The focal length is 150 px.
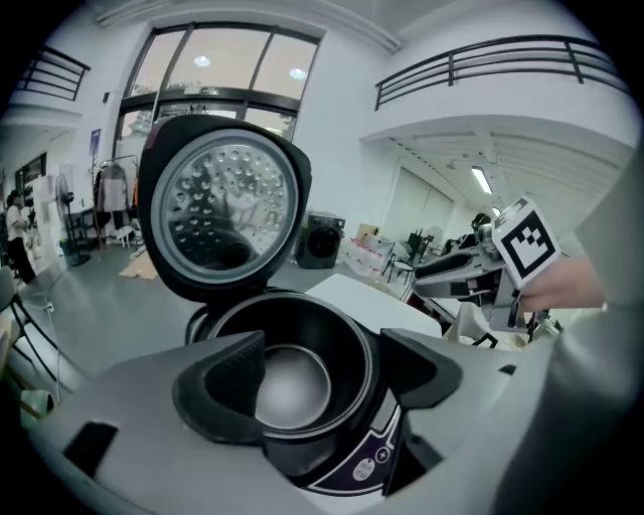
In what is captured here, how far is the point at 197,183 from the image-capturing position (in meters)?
0.14

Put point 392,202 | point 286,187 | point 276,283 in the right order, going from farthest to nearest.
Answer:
1. point 392,202
2. point 276,283
3. point 286,187

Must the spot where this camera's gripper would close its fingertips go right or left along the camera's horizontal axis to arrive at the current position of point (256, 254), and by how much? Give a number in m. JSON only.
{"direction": "left", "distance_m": 0.133}

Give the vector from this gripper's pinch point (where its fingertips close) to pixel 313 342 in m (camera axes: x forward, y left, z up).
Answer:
(0.198, 0.029, -0.136)

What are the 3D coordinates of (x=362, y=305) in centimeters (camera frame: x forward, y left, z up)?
(62.4, -17.1, -21.0)

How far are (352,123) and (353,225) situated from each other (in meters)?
2.04

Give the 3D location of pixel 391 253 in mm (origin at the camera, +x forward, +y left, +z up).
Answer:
(3168, -1517, 57)

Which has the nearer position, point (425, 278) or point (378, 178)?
point (425, 278)

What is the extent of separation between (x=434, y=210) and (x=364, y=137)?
137.69 inches

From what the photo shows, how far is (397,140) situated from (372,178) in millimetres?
987

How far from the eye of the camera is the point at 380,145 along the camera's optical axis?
259.3cm

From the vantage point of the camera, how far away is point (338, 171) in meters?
2.59

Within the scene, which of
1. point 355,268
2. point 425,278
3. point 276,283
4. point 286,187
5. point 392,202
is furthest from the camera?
point 392,202

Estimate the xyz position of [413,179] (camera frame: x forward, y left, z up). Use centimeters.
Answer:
(337.3, -234.8, 201.4)

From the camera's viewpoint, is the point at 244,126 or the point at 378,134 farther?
the point at 378,134

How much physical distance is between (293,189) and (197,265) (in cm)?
19.9

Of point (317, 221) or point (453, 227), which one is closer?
point (317, 221)

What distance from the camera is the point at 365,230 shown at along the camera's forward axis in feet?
11.07

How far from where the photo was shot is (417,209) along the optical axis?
12.688 feet

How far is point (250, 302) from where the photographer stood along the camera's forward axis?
252 millimetres

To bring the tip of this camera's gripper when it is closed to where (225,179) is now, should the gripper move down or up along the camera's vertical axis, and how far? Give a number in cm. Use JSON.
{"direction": "up", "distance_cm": 15.4}

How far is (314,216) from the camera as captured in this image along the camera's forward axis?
2.04 meters

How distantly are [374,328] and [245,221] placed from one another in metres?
0.53

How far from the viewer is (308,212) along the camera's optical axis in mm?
2123

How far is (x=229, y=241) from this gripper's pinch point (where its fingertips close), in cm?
20.2

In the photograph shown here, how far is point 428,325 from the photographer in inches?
22.26

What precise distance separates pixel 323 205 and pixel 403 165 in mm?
2242
